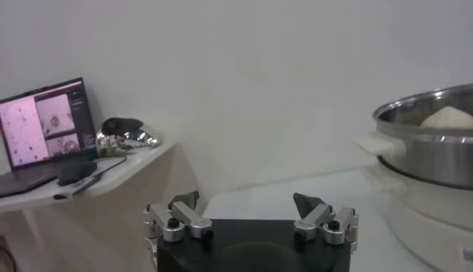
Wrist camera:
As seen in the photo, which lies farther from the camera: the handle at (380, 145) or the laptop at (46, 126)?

The laptop.

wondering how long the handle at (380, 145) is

7.0 centimetres.

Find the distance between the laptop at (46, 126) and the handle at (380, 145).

101.3 centimetres.

